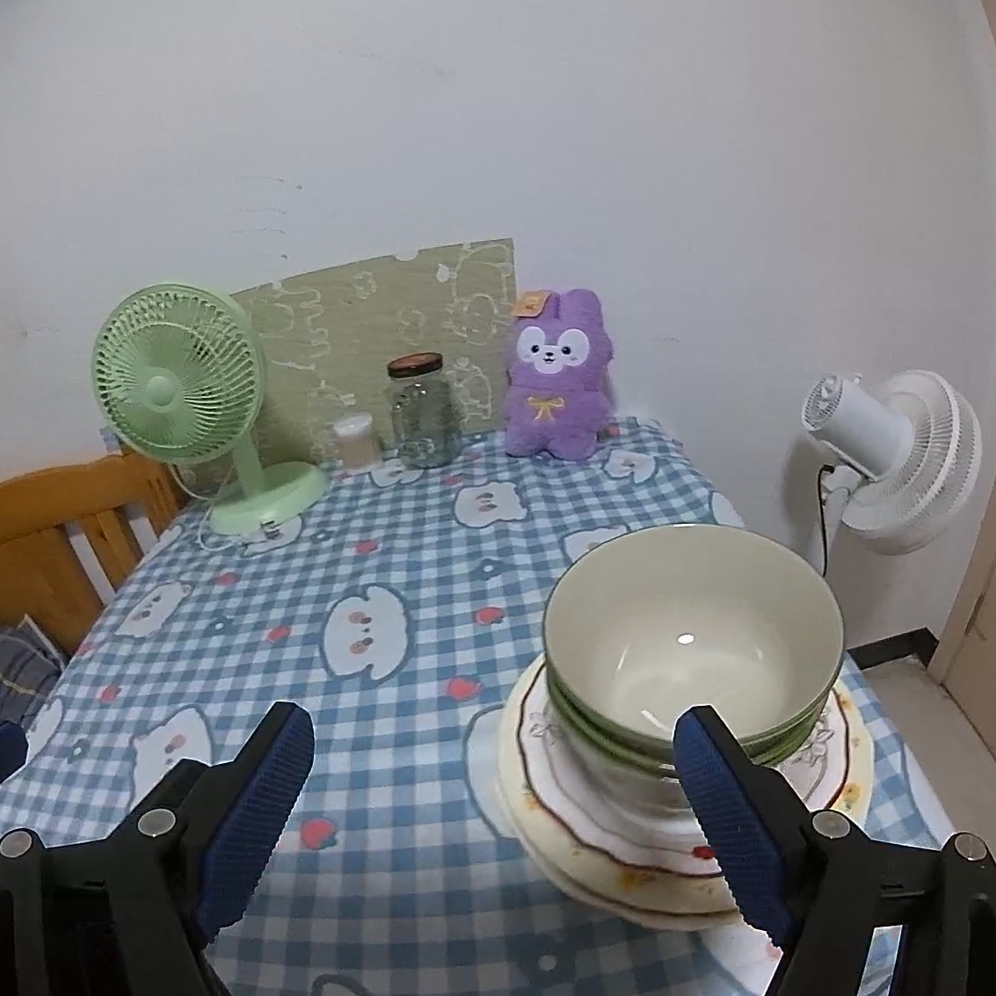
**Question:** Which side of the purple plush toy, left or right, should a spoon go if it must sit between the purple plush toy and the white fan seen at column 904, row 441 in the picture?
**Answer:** right

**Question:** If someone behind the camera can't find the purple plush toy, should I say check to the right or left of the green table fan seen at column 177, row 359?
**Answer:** right

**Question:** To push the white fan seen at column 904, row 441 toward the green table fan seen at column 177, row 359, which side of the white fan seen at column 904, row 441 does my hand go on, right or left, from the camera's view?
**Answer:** right

